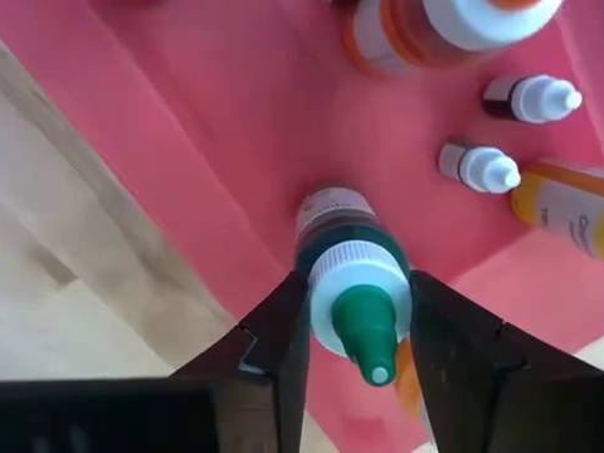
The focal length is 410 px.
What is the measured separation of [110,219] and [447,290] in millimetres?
152

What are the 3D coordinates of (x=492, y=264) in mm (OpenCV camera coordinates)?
(101, 20, 210)

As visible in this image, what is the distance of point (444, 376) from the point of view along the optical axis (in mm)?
84

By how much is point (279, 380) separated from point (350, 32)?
13.7 cm

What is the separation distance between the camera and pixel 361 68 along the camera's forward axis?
0.551 ft

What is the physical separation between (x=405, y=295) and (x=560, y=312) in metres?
0.179

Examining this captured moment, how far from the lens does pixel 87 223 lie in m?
0.186

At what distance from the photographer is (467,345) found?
72 mm

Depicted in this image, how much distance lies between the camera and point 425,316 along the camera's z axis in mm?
92

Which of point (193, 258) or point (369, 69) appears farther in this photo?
point (193, 258)

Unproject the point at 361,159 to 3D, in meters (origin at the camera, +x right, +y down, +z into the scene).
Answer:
(0.028, -0.031, 0.188)

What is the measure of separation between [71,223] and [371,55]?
0.478 feet

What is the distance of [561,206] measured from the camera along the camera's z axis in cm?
15.9

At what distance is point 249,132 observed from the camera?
7.09 inches

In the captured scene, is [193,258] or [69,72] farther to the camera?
[193,258]

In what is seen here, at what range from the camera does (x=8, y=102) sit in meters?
0.169

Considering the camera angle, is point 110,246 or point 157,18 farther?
point 110,246

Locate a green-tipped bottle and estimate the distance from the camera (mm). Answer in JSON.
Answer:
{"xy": [351, 283], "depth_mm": 95}
